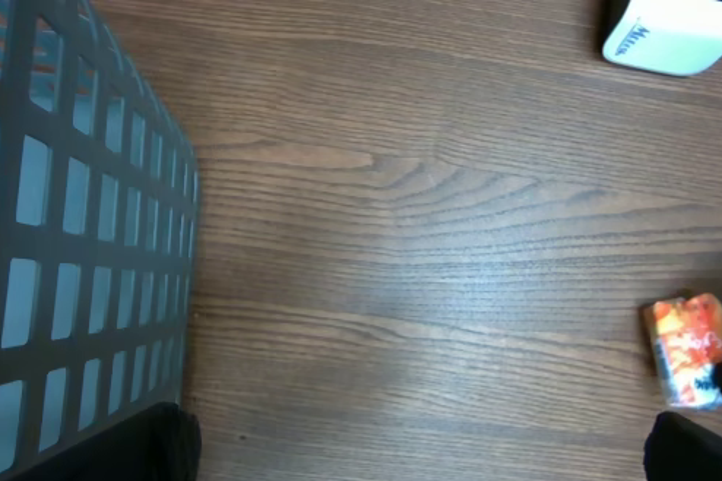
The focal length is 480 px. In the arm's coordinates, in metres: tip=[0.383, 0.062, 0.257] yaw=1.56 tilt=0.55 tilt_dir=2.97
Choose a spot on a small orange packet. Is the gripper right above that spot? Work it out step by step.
Small orange packet: pixel (687, 323)
Spot straight below the gripper: (381, 340)
Offset right in the picture ≈ 0.226 m
Offset up in the picture ≈ 0.014 m
Picture right, in the arm's axes = (cos(yaw), sin(yaw)) = (cos(1.56), sin(1.56)) = (0.011, 1.000)
Picture up, in the arm's axes = (-sin(yaw), cos(yaw)) = (-1.000, 0.011)
Move = offset right · picture right + offset up · picture up = 0.226 · (0.011, 1.000) + 0.014 · (-1.000, 0.011) = (-0.012, 0.226) m
Goal = tip + move = (0.383, 0.062) + (-0.012, 0.226) = (0.371, 0.288) m
Distance to move = √((-0.012)² + 0.226²) = 0.226 m
Lined up (within 0.02 m)? 0.226 ≥ 0.02, so no
